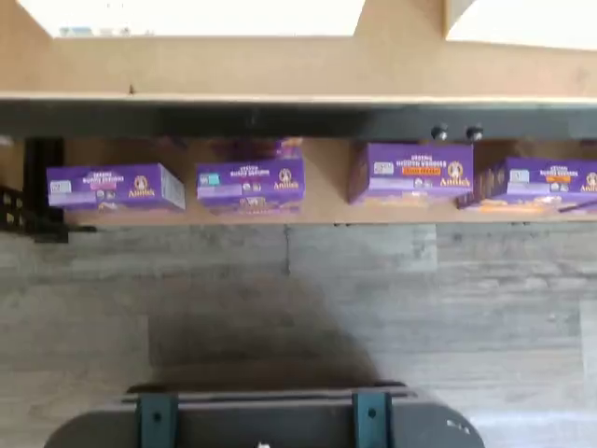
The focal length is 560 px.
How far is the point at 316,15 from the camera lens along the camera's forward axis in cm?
24.8

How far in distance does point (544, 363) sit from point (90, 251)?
0.82 metres

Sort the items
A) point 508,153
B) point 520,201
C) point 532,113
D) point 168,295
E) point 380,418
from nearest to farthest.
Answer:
point 532,113
point 380,418
point 520,201
point 508,153
point 168,295

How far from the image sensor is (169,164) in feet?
3.02

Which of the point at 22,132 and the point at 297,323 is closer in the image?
the point at 22,132

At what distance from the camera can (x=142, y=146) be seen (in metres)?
0.92

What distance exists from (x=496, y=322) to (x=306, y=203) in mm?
402

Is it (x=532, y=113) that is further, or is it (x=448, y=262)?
(x=448, y=262)

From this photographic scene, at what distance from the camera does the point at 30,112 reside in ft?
0.94

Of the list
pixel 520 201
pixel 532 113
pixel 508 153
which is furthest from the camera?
pixel 508 153

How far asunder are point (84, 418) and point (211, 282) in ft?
1.25

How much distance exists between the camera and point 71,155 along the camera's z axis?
0.92 m

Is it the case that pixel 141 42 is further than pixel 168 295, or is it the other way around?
pixel 168 295

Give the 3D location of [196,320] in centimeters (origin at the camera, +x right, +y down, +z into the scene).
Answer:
(-19.2, 15.0, 98.0)

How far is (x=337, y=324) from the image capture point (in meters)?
0.99

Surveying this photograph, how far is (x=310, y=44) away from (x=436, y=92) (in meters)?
0.07

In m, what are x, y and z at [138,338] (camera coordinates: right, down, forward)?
(-0.290, 0.179, 0.974)

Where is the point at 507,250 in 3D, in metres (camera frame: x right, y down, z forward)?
(0.361, 0.029, 1.012)

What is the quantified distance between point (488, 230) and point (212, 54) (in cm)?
83.5

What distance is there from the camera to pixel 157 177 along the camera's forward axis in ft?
2.33

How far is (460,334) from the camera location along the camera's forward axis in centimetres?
99.7

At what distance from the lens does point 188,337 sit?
0.98 metres

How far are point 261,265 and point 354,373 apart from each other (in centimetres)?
24.9
